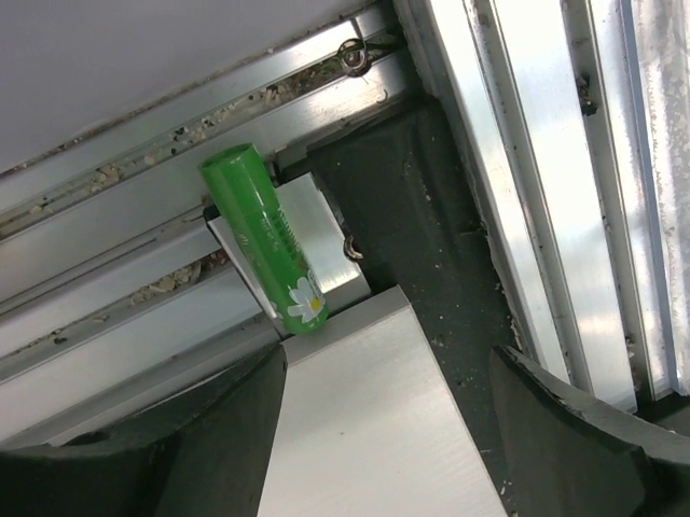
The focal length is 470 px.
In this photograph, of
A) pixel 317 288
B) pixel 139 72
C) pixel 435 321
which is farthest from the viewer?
pixel 435 321

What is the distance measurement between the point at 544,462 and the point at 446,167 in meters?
0.100

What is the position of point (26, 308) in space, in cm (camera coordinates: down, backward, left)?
(1.7, -16.1, 10.5)

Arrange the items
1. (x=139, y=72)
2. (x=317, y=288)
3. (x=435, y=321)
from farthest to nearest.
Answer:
(x=435, y=321)
(x=317, y=288)
(x=139, y=72)

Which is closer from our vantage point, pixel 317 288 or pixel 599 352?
pixel 317 288

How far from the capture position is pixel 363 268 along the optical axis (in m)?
0.168

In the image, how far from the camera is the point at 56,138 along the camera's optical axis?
140 millimetres

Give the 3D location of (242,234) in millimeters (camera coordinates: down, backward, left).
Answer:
(-7, -139, 30)

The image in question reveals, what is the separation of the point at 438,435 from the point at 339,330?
0.080 metres

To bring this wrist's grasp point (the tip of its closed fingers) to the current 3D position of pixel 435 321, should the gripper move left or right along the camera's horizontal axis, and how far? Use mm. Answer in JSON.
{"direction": "right", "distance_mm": 26}

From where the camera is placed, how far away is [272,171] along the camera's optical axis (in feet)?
0.498

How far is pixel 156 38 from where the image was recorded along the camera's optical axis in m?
0.131

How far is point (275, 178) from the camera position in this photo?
151 mm

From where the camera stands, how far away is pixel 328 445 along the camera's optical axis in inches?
7.88

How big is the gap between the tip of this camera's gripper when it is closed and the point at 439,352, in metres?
0.055

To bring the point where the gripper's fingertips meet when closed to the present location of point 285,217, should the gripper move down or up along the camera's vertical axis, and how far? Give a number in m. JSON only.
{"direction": "up", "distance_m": 0.031}

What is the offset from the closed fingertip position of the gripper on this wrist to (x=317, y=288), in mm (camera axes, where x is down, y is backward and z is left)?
(-7, -8, 19)

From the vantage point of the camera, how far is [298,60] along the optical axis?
14.2 cm

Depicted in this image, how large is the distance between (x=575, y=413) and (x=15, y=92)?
157mm

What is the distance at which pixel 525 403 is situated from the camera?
9.8cm

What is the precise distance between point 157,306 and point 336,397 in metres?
0.076

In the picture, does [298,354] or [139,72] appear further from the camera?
[298,354]

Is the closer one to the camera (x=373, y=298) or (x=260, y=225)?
(x=260, y=225)

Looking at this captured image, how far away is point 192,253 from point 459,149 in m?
0.097

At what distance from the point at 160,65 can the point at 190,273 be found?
0.066m

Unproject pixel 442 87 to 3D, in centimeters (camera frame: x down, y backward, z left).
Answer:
(-5.4, -14.4, -3.1)

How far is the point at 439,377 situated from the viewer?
195 mm
